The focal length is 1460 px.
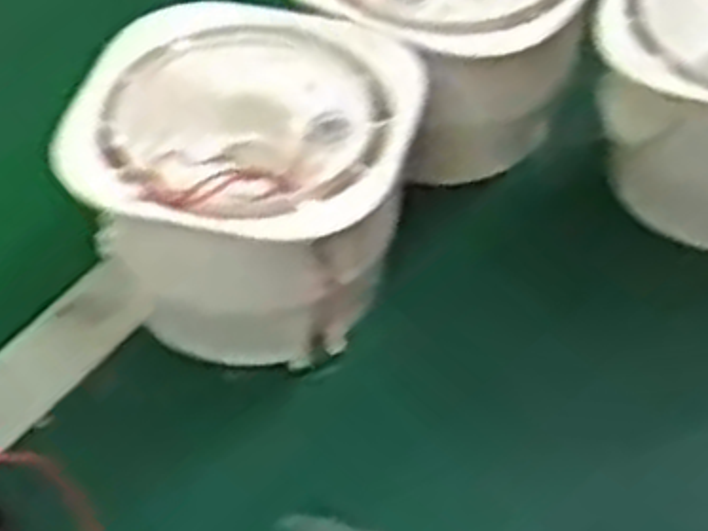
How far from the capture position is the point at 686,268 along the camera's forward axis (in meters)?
0.686

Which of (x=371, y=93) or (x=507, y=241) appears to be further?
(x=507, y=241)

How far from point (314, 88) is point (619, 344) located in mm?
205

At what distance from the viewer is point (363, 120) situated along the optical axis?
60.6 cm

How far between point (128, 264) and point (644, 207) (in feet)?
0.767

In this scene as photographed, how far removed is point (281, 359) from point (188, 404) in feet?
0.150

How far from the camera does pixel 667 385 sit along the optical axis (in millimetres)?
707

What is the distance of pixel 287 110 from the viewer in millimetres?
618

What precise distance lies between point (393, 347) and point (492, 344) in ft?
0.160

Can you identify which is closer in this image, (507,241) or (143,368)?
(143,368)

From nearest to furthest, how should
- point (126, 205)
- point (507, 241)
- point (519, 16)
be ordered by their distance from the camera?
point (126, 205) → point (519, 16) → point (507, 241)

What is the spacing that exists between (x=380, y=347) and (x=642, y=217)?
0.145m

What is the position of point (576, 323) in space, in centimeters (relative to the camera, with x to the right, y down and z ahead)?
(10.7, 2.8, 71.4)

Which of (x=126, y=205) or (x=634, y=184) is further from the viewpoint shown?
(x=634, y=184)

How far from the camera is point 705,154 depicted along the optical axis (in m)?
0.630

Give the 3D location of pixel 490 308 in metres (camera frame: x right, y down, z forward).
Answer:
(0.066, 0.021, 0.718)

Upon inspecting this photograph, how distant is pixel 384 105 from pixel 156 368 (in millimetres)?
150

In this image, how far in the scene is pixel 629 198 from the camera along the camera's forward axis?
669mm

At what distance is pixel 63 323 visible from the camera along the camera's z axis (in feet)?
2.108

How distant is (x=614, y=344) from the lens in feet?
2.338

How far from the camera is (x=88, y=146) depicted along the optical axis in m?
0.599

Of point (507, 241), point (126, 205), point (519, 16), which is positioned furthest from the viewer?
point (507, 241)

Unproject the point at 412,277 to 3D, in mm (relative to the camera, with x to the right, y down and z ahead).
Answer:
(29, 6, 719)
